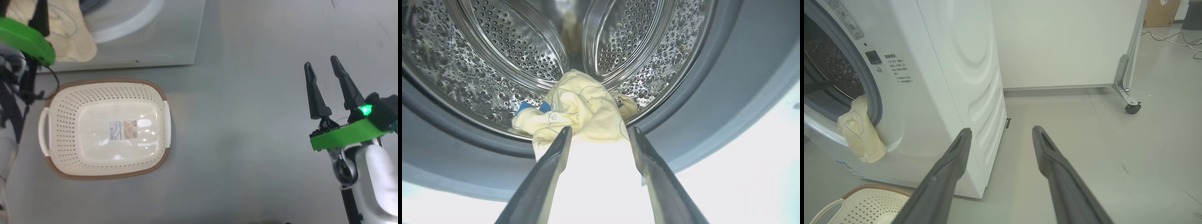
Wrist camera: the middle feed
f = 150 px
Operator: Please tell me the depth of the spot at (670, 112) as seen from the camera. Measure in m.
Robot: 0.171 m
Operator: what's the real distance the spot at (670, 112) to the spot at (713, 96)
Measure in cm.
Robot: 4.9 cm
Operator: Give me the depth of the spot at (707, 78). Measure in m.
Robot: 0.133 m
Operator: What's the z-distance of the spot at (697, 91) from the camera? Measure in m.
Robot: 0.143 m
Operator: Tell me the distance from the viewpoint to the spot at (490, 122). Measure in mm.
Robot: 216 mm
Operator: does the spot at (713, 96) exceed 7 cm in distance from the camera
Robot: Yes
